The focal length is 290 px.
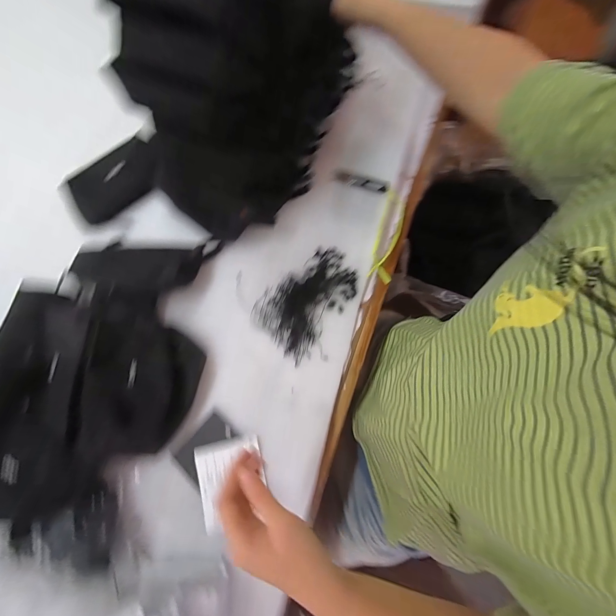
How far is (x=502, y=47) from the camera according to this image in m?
0.32

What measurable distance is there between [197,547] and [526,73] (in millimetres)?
710

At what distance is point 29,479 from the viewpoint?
0.34 m

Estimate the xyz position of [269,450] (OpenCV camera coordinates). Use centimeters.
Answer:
(-5.3, 19.7, 39.8)

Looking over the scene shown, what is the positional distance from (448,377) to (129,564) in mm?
466

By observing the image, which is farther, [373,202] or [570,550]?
[373,202]

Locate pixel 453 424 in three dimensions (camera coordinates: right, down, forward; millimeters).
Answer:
(155, 124, 305)

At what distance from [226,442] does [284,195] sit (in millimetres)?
408

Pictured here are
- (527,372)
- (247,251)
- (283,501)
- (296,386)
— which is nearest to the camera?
(527,372)

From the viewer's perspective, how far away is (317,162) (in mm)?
535

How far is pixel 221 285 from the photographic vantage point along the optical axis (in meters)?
0.48

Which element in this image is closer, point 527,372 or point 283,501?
point 527,372

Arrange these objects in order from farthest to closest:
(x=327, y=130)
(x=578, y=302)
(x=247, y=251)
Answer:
(x=327, y=130)
(x=247, y=251)
(x=578, y=302)

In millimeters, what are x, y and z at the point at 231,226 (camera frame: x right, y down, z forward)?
(-128, -137, 482)

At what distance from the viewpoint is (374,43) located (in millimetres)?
576

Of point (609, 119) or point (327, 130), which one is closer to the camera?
point (609, 119)

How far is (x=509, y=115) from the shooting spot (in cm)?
28.9

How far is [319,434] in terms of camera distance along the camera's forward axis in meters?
0.41

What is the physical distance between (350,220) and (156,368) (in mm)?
389

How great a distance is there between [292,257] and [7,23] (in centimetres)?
69.7

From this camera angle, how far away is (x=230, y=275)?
1.585ft

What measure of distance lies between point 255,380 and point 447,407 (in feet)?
0.88

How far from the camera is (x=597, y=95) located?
0.726ft
